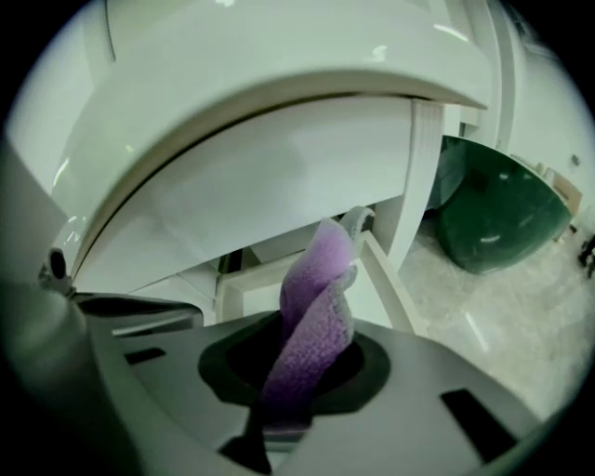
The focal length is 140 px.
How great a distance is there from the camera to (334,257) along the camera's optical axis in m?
0.097

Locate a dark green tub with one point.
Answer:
(493,214)

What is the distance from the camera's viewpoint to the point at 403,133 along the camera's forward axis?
3.27 inches

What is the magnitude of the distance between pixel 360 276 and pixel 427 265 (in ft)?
2.524

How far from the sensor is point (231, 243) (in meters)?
0.123

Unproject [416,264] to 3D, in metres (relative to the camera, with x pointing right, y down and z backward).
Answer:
(0.681, 0.148, -0.666)

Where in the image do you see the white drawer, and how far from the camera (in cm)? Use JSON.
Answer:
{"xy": [387, 273], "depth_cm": 15.8}

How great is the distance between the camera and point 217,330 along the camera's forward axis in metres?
0.064

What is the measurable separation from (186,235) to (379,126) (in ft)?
0.589

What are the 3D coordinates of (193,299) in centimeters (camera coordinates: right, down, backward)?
(-15.8, 9.1, -17.2)

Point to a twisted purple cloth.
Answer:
(316, 306)

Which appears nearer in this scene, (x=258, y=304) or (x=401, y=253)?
(x=401, y=253)

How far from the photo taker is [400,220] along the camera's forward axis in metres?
0.148

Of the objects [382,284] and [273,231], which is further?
[382,284]

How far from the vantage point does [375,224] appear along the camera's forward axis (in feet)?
0.662

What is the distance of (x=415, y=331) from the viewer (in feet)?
0.369

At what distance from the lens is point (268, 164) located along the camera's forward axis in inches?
3.35

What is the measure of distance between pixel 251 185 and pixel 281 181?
21 mm

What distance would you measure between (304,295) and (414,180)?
5.93 inches

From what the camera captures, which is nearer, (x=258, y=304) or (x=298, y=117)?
(x=298, y=117)
